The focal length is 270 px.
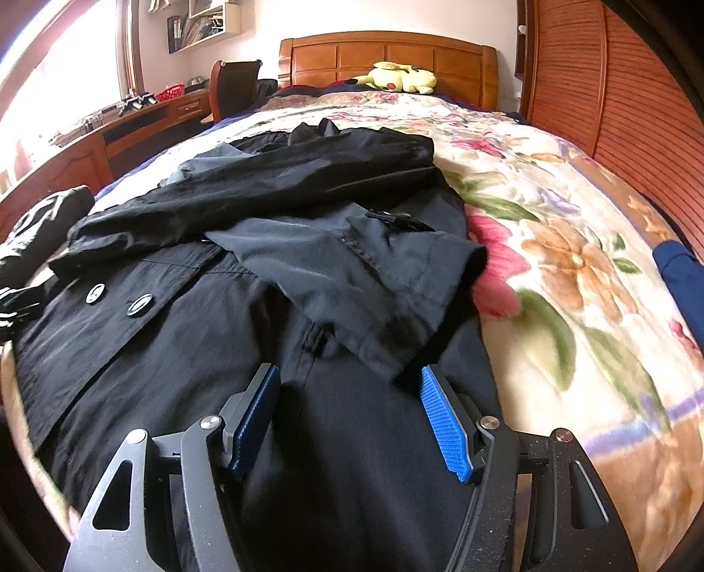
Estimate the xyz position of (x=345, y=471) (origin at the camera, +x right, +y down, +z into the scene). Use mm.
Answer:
(-2, 65, 88)

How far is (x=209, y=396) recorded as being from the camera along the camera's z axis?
0.347 ft

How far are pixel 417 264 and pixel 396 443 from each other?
0.293 ft

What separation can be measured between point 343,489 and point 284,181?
0.22 meters

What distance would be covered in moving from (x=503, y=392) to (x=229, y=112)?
4.969 feet

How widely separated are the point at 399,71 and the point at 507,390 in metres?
1.62

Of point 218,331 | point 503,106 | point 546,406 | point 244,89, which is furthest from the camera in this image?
point 503,106

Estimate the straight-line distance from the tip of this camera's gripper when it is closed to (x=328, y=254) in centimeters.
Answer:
6.6

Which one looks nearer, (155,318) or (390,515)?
(390,515)

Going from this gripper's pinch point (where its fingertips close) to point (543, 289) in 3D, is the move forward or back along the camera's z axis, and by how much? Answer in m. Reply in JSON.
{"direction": "forward", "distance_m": 0.026}

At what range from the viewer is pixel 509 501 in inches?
1.55

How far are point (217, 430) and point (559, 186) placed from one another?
50.2 cm

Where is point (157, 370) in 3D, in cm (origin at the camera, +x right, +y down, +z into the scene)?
(-10.2, 3.7, 11.3)

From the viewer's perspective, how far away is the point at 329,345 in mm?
127

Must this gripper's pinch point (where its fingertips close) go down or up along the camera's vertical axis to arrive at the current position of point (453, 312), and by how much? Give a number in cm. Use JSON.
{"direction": "up", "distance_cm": 3.0}

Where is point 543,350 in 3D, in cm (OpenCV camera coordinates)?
(10.8, 2.9, 12.4)

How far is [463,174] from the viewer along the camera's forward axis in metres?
0.32

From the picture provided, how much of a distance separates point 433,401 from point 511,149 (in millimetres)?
615

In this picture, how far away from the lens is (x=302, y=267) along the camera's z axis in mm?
149

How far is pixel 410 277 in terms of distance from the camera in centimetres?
13.7

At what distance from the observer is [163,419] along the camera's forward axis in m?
0.09

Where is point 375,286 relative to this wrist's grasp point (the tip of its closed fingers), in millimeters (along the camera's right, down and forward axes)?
(10, -43, 4)

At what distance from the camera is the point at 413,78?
3.481ft

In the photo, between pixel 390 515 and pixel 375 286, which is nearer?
pixel 390 515

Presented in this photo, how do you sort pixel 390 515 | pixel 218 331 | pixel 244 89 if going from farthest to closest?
1. pixel 244 89
2. pixel 218 331
3. pixel 390 515

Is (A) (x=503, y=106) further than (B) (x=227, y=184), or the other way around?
(A) (x=503, y=106)

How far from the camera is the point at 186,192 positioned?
227 mm
